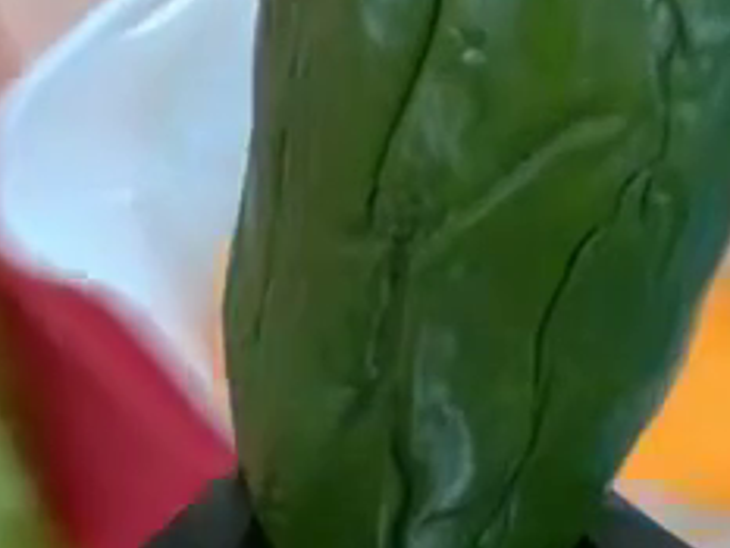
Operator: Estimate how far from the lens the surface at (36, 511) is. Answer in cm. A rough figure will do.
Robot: Depth: 26cm.
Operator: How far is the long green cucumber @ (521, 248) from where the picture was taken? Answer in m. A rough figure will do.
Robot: Depth: 0.07m.
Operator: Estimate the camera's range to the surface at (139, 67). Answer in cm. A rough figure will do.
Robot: The surface at (139, 67) sits about 22cm away.
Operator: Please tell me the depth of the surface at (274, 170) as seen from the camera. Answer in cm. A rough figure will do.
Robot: That's 7cm.
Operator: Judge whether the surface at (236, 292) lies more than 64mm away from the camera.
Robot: yes
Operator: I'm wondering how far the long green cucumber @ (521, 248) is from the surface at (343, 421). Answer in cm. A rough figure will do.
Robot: Looks like 2cm.
